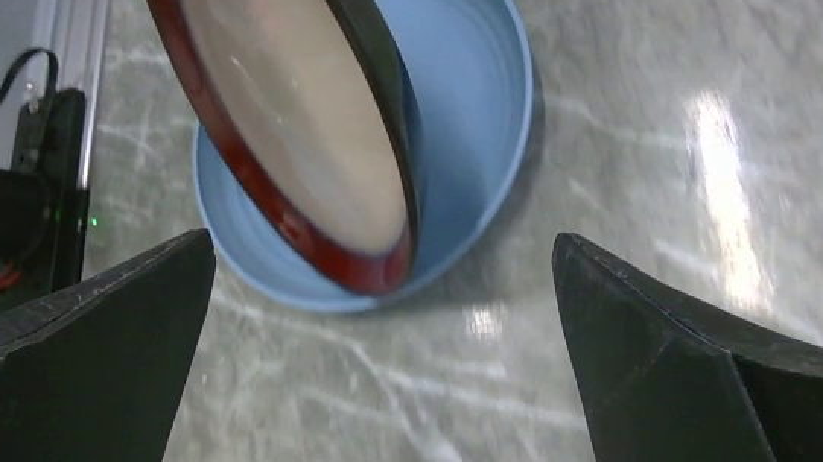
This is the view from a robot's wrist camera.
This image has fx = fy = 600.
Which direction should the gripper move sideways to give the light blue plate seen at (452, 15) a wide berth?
left
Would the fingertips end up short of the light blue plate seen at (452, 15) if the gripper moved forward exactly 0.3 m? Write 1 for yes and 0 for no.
0
